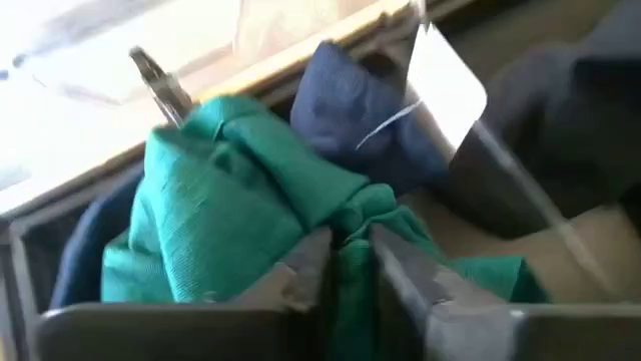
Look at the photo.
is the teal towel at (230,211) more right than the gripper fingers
no
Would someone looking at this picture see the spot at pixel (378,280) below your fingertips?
Yes.
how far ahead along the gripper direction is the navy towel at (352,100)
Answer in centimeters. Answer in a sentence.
Along the tool axis, the navy towel at (352,100) sits beyond the tool tip by 4.4 cm.
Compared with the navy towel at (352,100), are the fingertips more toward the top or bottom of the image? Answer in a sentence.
The fingertips are closer to the bottom edge than the navy towel at (352,100).
